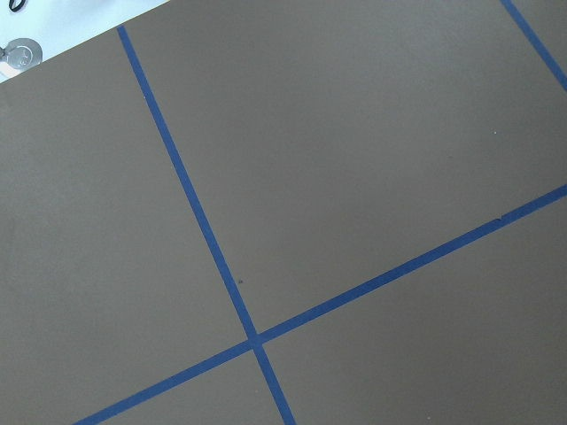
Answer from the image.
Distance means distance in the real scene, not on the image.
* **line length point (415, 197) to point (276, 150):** 153 millimetres
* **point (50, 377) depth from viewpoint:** 419 millimetres
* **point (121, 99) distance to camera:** 476 millimetres
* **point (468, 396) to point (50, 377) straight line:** 411 millimetres
